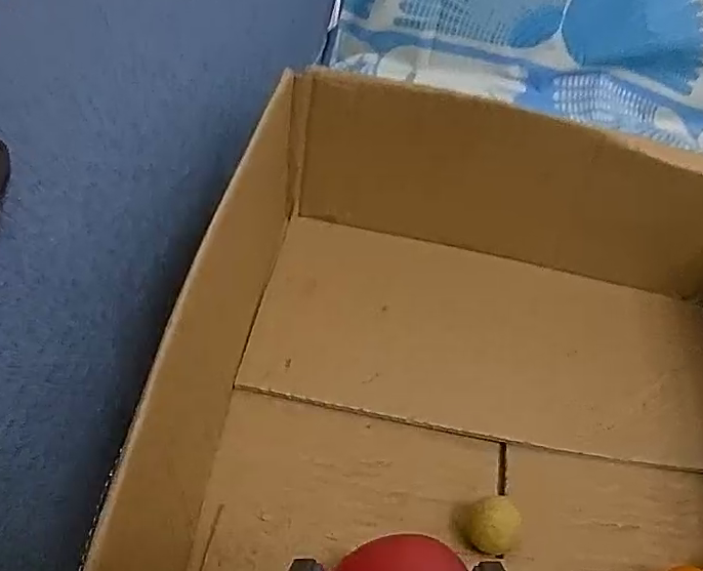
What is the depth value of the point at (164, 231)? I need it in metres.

Approximately 0.333 metres.

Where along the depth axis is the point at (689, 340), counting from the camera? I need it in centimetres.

Approximately 42.3 centimetres.

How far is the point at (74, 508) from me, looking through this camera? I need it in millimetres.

Approximately 262 millimetres.

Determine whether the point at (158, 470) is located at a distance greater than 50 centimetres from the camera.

No.

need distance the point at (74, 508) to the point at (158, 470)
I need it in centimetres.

Approximately 4.3 centimetres.

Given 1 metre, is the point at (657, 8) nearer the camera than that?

Yes.

